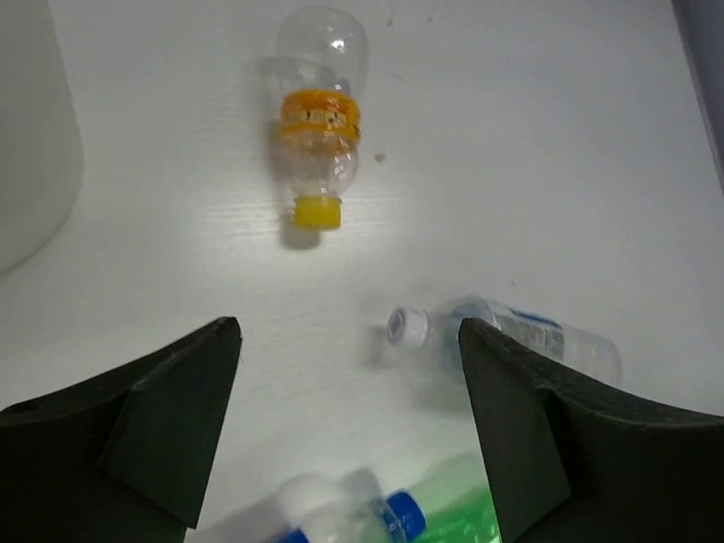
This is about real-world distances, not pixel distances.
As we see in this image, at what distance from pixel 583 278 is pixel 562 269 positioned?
0.03 m

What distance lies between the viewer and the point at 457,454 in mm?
346

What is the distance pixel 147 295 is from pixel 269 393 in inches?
3.95

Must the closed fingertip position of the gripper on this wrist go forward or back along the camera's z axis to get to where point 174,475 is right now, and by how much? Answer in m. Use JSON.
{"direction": "back", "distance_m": 0.049}

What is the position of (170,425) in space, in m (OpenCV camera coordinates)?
(-0.043, 0.033, 0.098)

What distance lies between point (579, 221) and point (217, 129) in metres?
0.35

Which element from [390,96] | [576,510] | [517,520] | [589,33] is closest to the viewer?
[576,510]

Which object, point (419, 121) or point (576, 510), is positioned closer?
point (576, 510)

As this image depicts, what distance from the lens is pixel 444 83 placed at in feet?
1.33

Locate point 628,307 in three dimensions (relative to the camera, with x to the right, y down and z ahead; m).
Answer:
(0.273, 0.030, 0.455)

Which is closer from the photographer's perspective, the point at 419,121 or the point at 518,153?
the point at 419,121

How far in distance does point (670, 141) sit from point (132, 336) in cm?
62.0

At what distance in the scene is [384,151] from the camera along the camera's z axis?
0.37 metres

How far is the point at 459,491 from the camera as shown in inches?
13.42

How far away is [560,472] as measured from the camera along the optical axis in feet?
0.25

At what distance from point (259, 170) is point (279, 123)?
0.04m

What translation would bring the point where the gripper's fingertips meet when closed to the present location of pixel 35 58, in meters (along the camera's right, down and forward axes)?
(-0.128, -0.105, 0.028)

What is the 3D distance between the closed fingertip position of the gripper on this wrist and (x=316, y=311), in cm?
17.2

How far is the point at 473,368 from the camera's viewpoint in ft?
0.44

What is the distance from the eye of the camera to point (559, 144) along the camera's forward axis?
1.496ft

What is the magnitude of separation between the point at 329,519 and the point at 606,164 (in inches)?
17.64

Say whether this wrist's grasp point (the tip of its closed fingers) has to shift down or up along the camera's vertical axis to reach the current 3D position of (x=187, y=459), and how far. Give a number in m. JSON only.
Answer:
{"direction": "down", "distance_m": 0.028}

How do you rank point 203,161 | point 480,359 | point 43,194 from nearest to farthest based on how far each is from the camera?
point 480,359
point 43,194
point 203,161

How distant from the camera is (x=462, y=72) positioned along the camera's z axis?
419 millimetres

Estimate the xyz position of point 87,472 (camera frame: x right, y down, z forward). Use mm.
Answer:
(-44, 31, 69)

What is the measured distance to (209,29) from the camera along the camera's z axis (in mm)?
323
